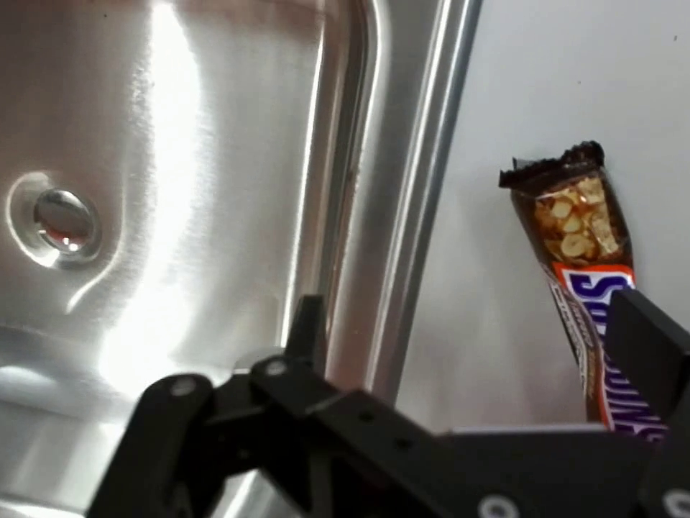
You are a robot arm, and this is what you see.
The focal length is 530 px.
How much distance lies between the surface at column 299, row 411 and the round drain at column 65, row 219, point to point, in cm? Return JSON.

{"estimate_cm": 32.0}

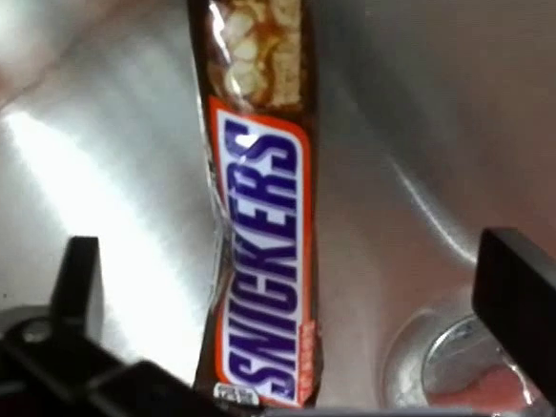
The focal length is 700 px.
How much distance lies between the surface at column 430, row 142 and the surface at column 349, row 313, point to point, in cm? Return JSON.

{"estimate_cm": 5.5}

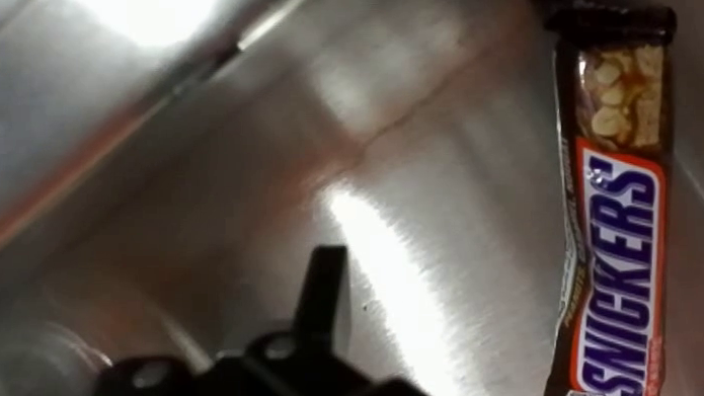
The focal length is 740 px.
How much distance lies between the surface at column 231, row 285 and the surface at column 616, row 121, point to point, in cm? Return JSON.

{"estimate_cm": 13.2}

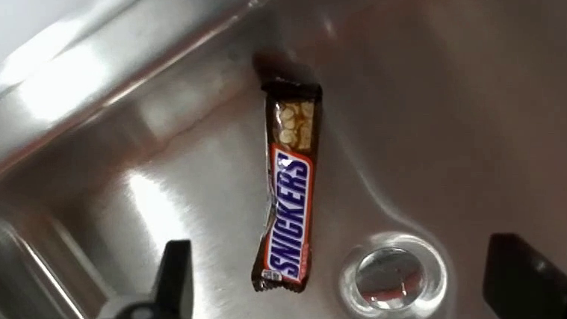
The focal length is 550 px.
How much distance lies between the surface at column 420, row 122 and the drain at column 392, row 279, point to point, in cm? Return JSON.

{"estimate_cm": 10.2}

